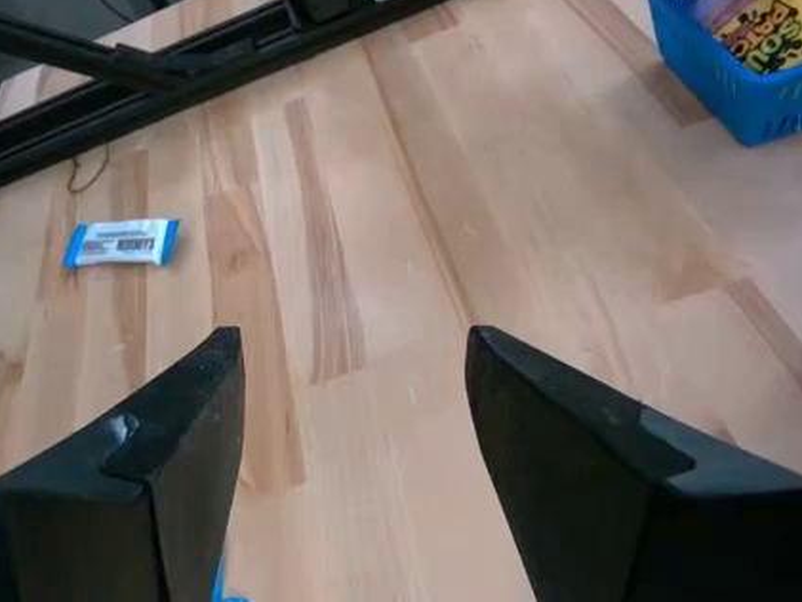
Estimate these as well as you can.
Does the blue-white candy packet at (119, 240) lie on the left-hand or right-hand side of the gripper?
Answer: left
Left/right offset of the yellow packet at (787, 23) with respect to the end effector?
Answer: 20.4 cm right
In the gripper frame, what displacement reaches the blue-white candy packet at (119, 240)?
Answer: 14.3 cm left, 8.3 cm down and 30.2 cm forward
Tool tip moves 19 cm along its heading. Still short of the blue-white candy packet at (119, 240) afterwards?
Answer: yep
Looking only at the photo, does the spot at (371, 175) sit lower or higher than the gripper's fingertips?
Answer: higher
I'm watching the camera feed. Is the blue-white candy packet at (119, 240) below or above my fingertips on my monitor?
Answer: above
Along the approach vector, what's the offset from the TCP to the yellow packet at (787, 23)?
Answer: 20.2 cm
